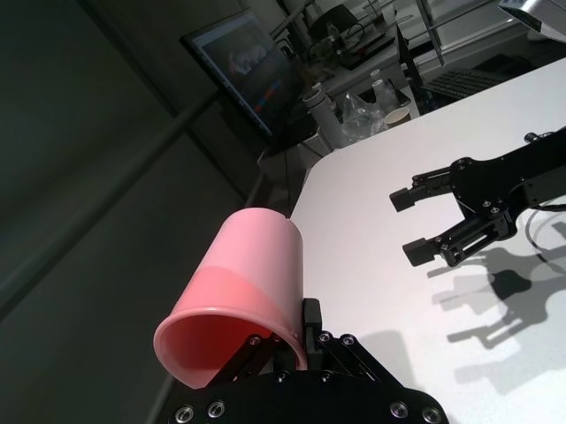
Input: How far back from the lens is the monitor @ (243, 66)? Tell me briefly.
Output: It's 110.8 cm away.
